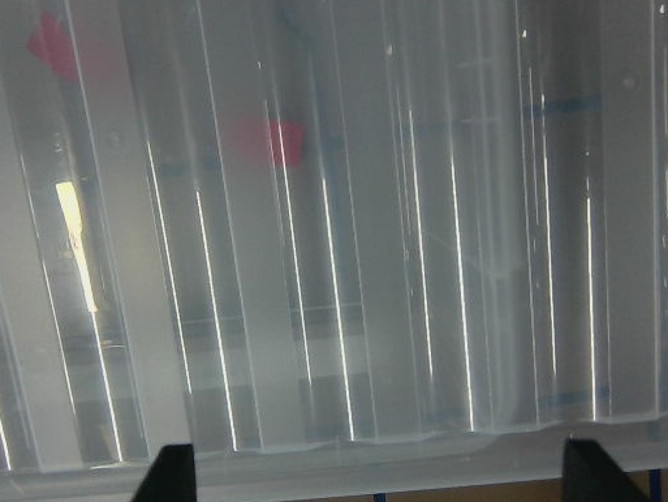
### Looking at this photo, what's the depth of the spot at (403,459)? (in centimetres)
32.8

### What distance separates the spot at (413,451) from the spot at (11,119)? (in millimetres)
268

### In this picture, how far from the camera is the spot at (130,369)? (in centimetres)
32.5

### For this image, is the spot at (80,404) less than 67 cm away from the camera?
Yes

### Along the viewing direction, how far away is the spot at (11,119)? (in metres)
0.294

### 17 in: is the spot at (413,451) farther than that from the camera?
No

